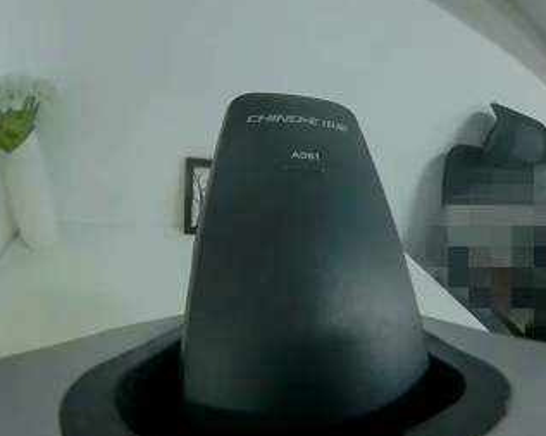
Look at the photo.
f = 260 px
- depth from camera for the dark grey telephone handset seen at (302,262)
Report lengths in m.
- 0.075 metres
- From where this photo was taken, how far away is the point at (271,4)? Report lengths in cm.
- 35.5 centimetres
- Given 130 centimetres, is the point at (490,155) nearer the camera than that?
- yes
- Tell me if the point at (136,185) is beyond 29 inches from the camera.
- no
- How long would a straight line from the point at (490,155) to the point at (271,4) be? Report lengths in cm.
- 67.6 centimetres
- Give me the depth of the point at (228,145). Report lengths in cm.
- 9.6 centimetres
